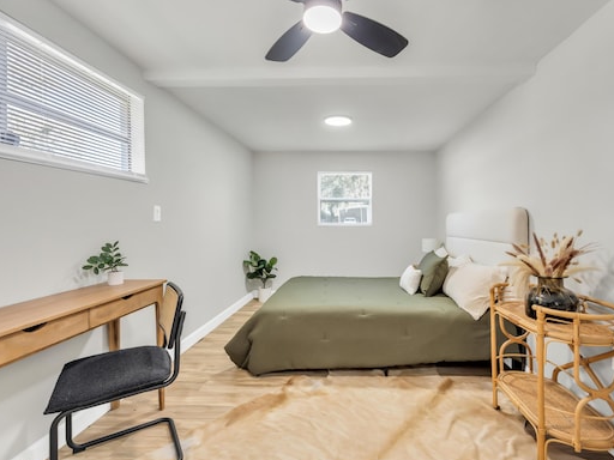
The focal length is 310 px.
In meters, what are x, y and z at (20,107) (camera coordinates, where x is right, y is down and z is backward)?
(-1.42, -0.61, -1.62)

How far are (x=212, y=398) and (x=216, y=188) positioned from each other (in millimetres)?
2390

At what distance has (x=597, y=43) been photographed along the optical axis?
5.63ft

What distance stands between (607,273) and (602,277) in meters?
0.04

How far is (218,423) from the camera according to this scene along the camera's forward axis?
73.0 inches

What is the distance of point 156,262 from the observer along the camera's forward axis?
2.62 metres

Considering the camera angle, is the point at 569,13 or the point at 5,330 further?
the point at 569,13

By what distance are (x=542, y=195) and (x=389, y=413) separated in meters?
1.89

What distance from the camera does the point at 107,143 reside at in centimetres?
217

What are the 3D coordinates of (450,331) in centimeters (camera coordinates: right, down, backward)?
(112, 79, -233)

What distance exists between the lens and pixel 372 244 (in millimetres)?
5077

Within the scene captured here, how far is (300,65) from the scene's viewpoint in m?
2.38

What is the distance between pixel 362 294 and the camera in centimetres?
294

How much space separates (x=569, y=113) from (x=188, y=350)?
3.55 meters

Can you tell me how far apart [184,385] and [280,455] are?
1.08 meters

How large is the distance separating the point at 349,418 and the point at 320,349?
0.61m

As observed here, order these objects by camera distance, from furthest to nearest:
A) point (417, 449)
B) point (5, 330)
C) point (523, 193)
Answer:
point (523, 193)
point (417, 449)
point (5, 330)

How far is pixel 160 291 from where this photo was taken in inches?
84.2

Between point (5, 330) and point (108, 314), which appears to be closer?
point (5, 330)

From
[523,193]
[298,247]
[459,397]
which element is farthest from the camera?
[298,247]

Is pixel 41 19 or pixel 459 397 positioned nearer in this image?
pixel 41 19

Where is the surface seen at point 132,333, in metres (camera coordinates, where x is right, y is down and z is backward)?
(-1.30, 0.78, -2.36)

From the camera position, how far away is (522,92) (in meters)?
2.48
